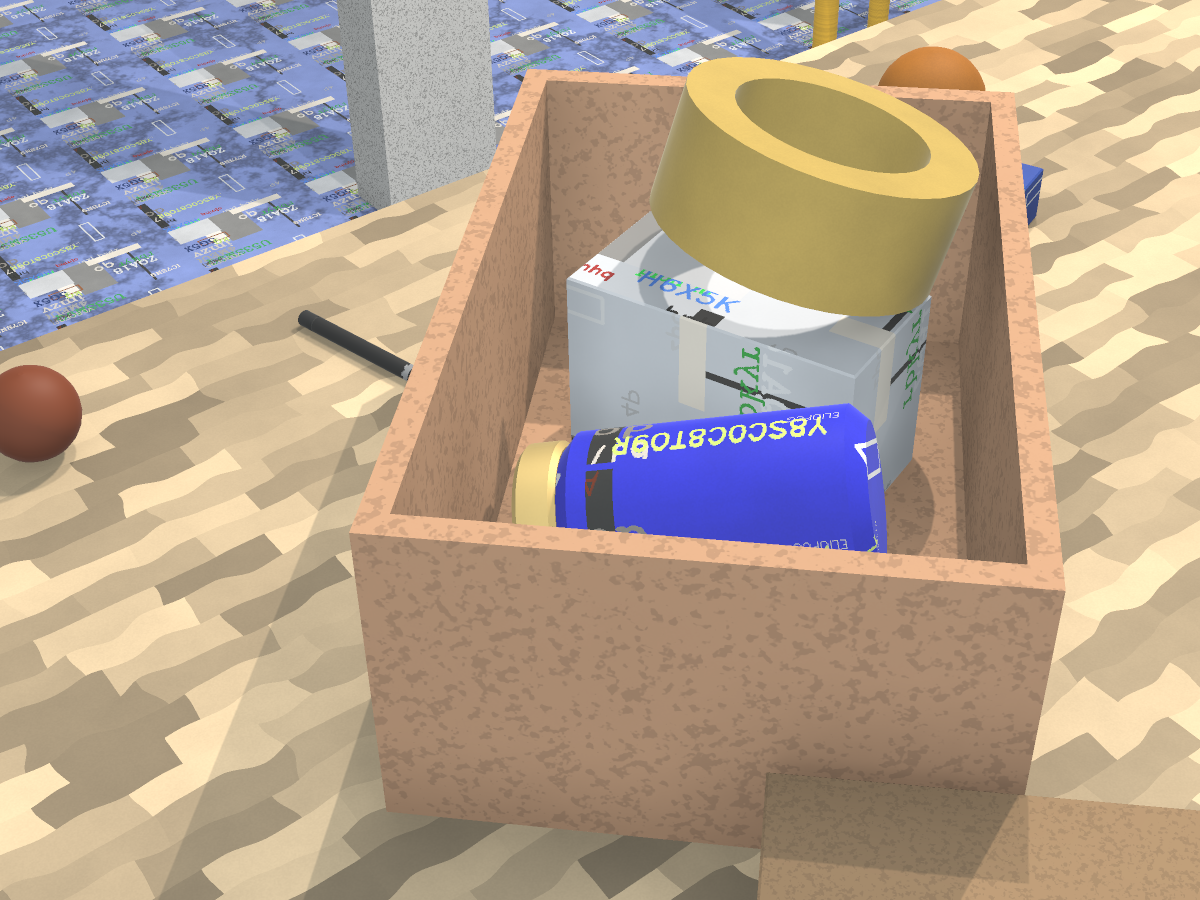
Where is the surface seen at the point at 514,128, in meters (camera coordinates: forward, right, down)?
(0.693, -0.034, -0.127)

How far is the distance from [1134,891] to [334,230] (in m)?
0.52

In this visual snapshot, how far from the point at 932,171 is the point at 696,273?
9.8 centimetres

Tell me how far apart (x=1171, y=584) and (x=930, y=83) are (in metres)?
0.32

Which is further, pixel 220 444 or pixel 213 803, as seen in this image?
pixel 220 444

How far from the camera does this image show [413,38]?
213.1cm

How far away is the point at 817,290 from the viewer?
62.1cm

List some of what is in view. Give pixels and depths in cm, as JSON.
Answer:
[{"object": "jar", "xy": [716, 480], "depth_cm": 56.2}]

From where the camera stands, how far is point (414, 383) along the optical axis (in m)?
0.56

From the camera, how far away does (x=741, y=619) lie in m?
0.50

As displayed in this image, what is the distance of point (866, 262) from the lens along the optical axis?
2.025 ft

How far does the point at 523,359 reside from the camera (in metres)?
0.72

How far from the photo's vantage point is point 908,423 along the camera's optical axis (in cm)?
69.1

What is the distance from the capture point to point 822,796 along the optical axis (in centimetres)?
51.9

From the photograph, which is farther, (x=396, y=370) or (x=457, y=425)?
(x=396, y=370)

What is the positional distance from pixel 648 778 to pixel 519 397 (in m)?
0.22

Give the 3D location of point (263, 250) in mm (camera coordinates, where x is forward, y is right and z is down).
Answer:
(2205, -423, -250)

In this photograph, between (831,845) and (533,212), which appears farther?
(533,212)
